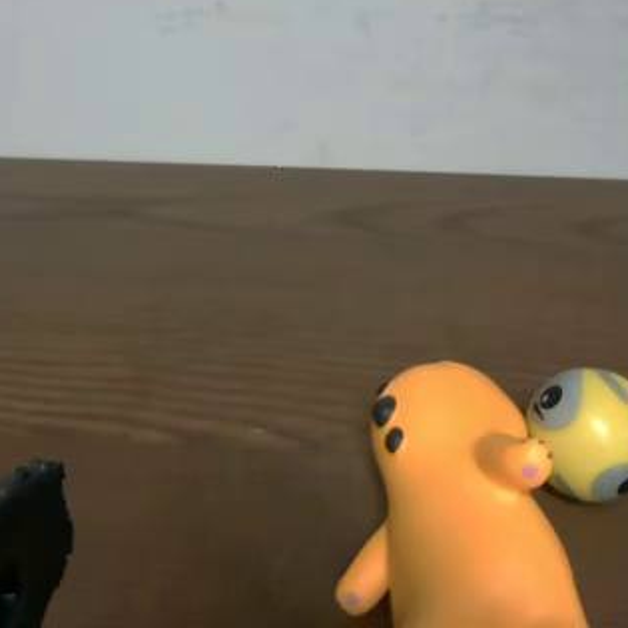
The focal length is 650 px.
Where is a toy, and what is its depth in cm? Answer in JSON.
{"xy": [591, 411], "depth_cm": 28.1}
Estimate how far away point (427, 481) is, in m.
0.235
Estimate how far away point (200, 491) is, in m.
0.295
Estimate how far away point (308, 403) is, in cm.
34.5
